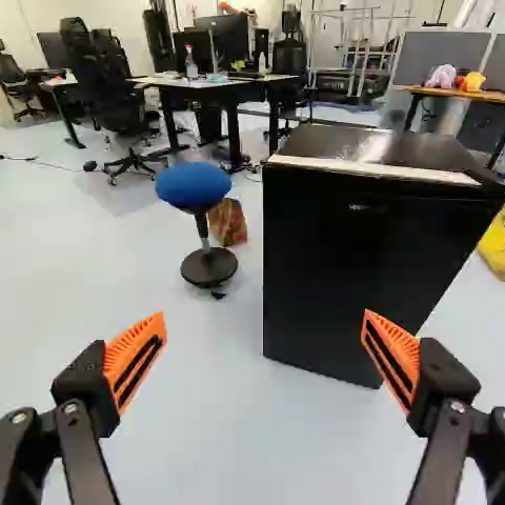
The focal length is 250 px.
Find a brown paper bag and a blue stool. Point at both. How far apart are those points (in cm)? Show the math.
Brown paper bag: at (226, 221), depth ≈ 150.9 cm
Blue stool: at (192, 186), depth ≈ 95.8 cm
Gap across the image ≈ 7.0 cm
Depth gap = 150.9 − 95.8 = 55.1 cm
Distance = √(gap across the image² + depth gap²) = √(7.0² + 55.1²) = 55.5 cm
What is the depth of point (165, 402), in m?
0.91
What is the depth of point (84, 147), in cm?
351.8
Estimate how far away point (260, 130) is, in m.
3.83
